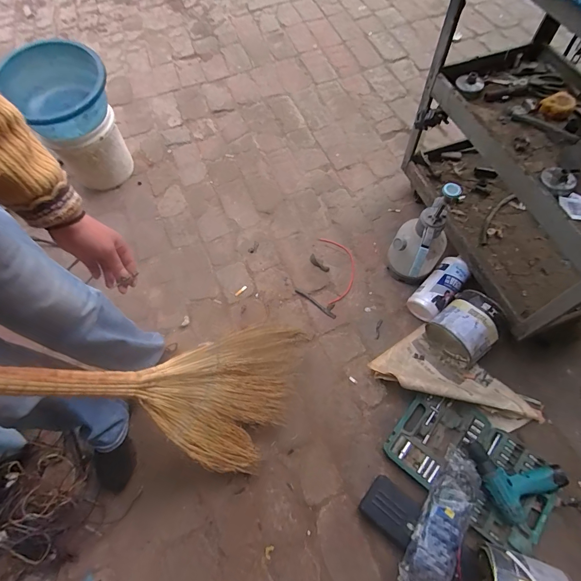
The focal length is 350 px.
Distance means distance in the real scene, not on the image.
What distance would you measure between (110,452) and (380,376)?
2.555 feet

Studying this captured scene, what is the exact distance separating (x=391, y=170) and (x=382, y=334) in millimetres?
663

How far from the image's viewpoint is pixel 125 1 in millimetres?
1841

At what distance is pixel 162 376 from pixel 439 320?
724 millimetres

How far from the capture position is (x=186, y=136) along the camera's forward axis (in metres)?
1.454

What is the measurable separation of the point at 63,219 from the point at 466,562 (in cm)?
105.3

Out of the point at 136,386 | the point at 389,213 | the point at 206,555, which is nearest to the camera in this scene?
the point at 136,386

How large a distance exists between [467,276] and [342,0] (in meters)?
1.521

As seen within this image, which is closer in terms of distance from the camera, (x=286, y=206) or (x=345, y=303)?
(x=345, y=303)

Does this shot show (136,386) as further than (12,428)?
No

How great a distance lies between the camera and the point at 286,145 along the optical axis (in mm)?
1411

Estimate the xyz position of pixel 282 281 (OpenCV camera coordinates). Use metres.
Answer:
(-0.025, -0.028, 1.179)

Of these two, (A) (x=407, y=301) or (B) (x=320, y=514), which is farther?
(A) (x=407, y=301)

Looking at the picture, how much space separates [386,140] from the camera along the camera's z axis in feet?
4.766

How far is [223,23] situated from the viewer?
1707mm

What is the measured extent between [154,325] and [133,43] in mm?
1503

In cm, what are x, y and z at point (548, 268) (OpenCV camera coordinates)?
(76.8, -6.6, 105.0)

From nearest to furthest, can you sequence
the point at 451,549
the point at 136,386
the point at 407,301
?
the point at 136,386, the point at 451,549, the point at 407,301

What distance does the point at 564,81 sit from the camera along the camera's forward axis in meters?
0.970

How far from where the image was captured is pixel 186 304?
1173 millimetres

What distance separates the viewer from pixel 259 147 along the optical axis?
1.429 meters

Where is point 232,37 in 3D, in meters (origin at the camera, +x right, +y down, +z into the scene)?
(-0.275, -1.211, 1.684)

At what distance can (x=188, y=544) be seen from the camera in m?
0.874
